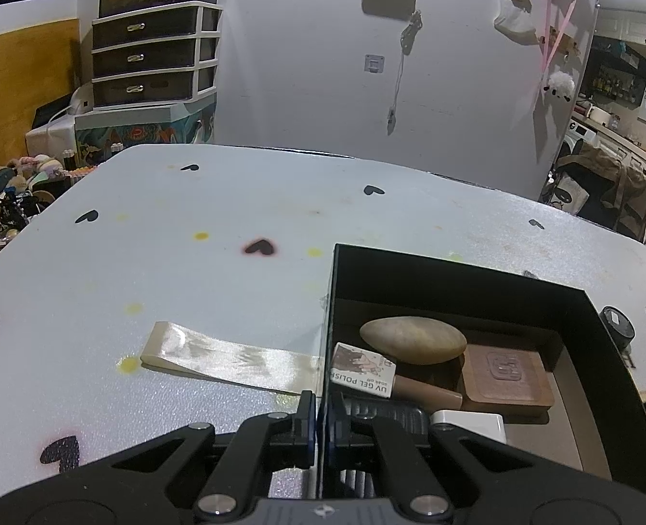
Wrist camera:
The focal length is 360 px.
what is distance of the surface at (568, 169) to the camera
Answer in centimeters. 96.7 cm.
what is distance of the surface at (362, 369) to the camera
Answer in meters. 0.199 m.
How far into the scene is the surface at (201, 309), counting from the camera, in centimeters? 25.5 cm.
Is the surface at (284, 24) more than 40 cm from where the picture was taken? Yep.
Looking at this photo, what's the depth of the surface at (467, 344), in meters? 0.233 m.
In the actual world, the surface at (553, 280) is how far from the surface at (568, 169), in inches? 35.0 in.
